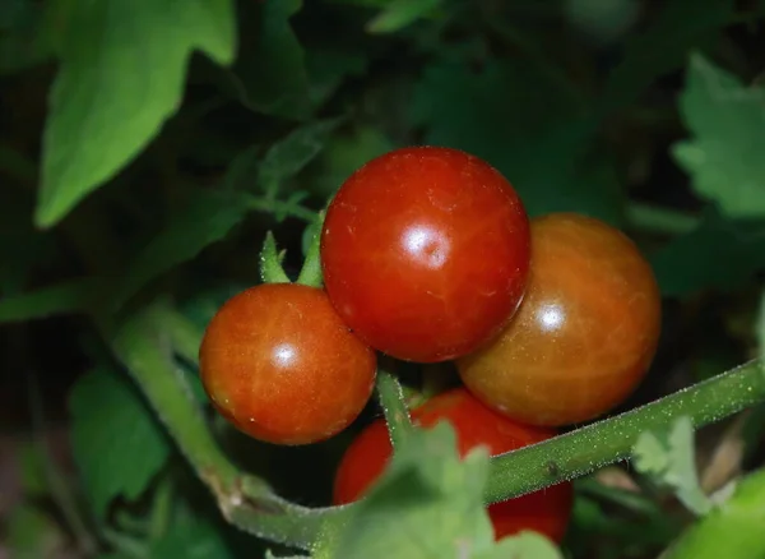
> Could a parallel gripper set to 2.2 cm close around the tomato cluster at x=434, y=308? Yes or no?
No.
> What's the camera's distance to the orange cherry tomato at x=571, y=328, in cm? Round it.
Around 18 cm.
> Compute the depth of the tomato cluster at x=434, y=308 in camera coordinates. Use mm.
Around 171 mm.
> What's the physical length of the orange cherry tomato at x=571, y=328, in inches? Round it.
Around 1 in.
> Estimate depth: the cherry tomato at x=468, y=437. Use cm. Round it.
Around 18 cm.
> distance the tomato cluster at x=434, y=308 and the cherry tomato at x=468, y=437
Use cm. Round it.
Around 2 cm.
